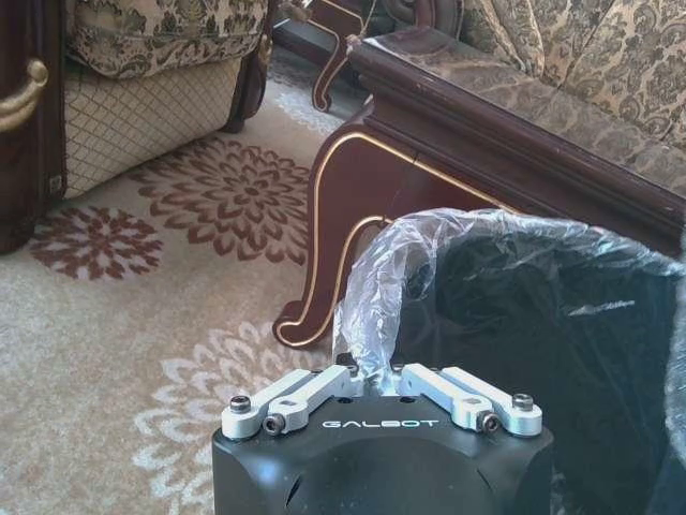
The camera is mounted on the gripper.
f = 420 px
Query: The surface at (x=233, y=118) further away than the surface at (x=343, y=158)?
Result: yes
Query: does the surface at (x=443, y=157) sit further than 100 centimeters away from the lens
Result: no
Query: Okay, the surface at (x=328, y=195) versus the surface at (x=297, y=123): which one's closer to the camera?
Result: the surface at (x=328, y=195)
Query: Along the viewing direction, how far away is the surface at (x=292, y=178)? Roughly is fine.
Result: 126 centimeters
Query: i need the depth for the surface at (x=102, y=456)
Roughly is fine.
Result: 51 centimeters
Query: For the log: distance between the surface at (x=102, y=456) and the surface at (x=292, y=178)? Roughly is fine.
Result: 90 centimeters
Query: If you measured straight from the surface at (x=297, y=123) to the surface at (x=328, y=195) with a ruler, what would you get? Roughly is fine.
Result: 112 centimeters
